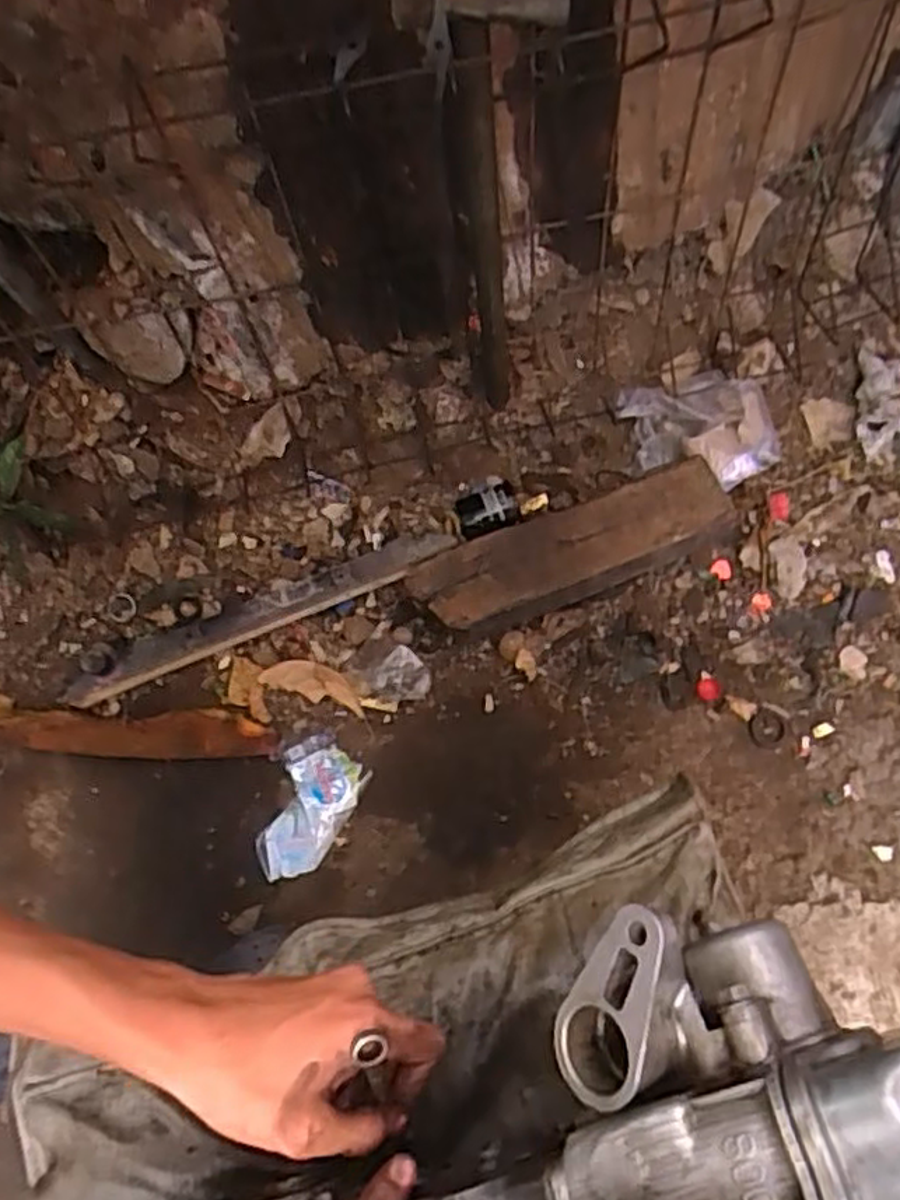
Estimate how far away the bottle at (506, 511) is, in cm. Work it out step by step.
Edge pixels: (456, 527), (550, 495)
Real span ≈ 14.4 cm
Span in the image = √((550 - 456)² + (527 - 495)²) = 99 px
Focal length ≈ 870 px
Distance from the camera = focal length × real span / span in the image = 870 × 14.4 / 99 = 126.5 cm
